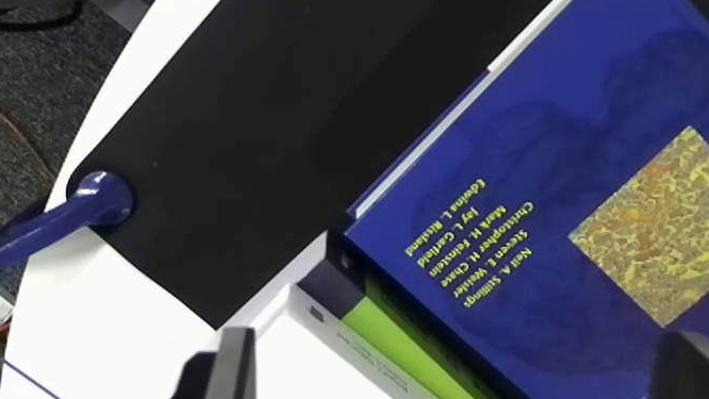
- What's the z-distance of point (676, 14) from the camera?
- roughly 13.4 inches
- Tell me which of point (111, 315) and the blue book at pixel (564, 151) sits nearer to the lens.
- the blue book at pixel (564, 151)
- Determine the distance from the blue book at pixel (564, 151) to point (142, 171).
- roughly 8.5 inches
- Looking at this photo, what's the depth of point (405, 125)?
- roughly 15.2 inches
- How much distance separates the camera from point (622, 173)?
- roughly 14.2 inches
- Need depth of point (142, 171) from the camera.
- roughly 15.3 inches
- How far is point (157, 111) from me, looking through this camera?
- roughly 15.0 inches
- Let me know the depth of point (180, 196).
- roughly 15.5 inches
